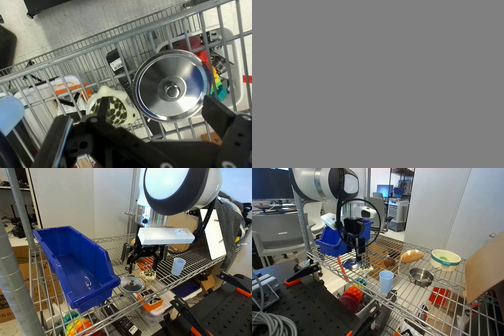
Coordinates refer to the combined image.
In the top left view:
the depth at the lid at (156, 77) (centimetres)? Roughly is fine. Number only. 21
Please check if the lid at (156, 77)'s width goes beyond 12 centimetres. Nope
